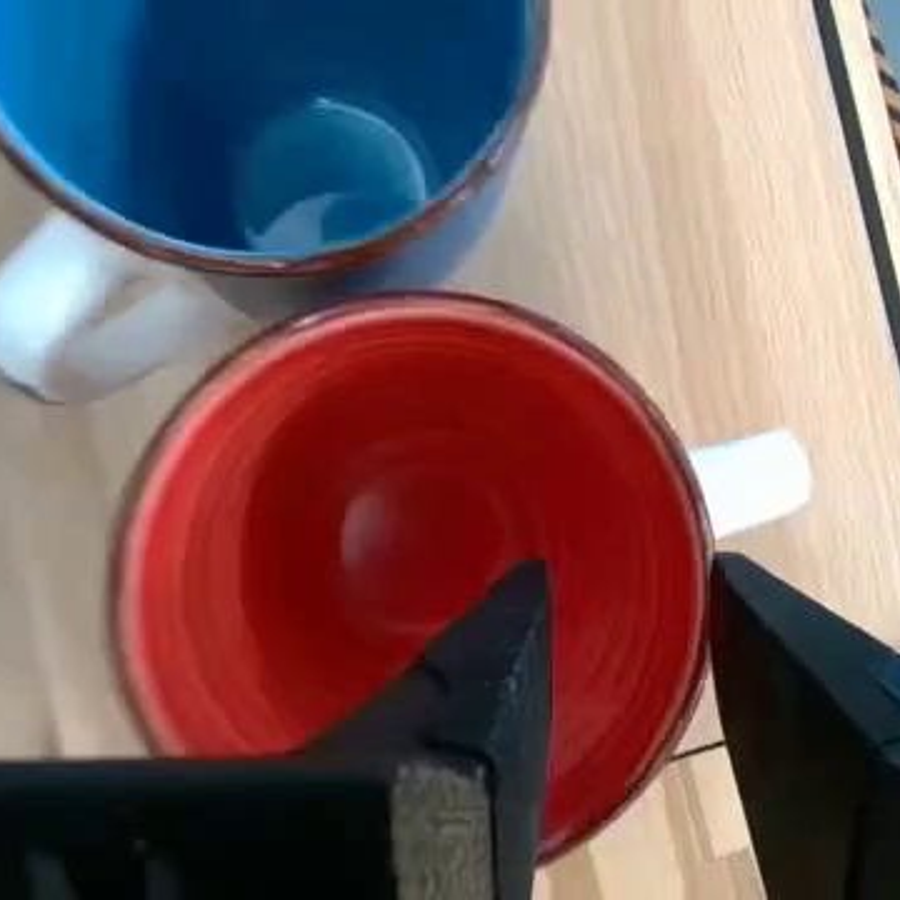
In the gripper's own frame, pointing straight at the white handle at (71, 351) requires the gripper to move up.
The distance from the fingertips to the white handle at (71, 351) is 4.0 in.
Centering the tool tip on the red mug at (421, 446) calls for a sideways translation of 1.4 in to the left.
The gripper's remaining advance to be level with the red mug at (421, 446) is 1.5 in.
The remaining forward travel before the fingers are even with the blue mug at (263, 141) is 5.0 in.
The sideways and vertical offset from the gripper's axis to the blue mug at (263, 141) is 3.4 in to the left and 2.3 in up.
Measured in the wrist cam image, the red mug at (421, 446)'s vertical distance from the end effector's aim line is 0.2 in up.
